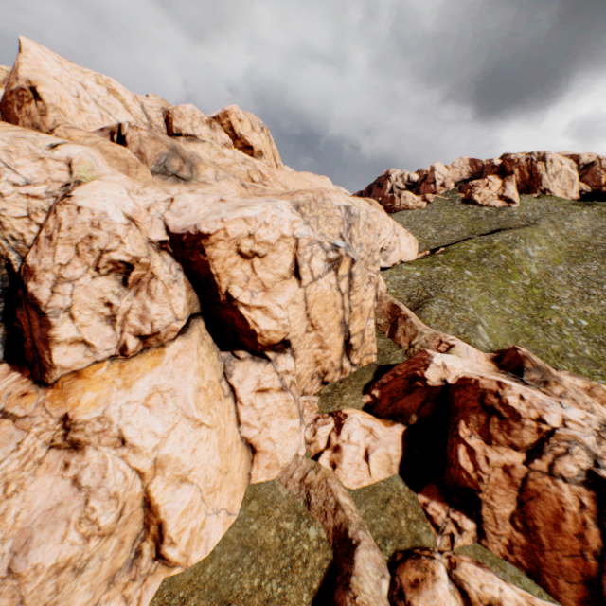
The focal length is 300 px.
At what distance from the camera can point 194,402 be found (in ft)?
53.6

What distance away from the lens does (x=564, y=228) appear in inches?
2427

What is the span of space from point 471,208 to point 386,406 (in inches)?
2812

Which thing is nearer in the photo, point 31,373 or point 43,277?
point 43,277

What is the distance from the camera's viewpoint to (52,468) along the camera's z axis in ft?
41.8

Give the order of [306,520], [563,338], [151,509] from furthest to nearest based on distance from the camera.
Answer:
[563,338] → [306,520] → [151,509]

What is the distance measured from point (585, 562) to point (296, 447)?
14228 millimetres

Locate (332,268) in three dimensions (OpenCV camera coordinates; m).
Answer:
(2.18, -2.53, 22.19)

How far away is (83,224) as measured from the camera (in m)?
16.4

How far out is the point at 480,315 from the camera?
116 feet

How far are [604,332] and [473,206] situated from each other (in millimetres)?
49466

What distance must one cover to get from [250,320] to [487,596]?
16.6 metres

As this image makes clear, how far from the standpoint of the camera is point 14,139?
61.8 ft

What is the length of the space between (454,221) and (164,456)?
76.4m

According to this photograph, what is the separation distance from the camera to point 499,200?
75.3 meters

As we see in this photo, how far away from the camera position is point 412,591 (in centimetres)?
1269

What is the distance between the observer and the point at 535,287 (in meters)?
43.5

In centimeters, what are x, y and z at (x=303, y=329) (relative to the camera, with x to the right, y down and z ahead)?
(3, 182, 2120)

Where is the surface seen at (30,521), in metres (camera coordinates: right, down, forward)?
(-10.38, 8.32, 11.55)

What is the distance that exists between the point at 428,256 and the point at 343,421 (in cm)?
3794

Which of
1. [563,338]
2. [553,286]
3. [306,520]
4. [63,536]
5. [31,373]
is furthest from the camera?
[553,286]

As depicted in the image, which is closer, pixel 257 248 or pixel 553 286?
pixel 257 248

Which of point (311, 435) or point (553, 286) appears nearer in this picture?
point (311, 435)
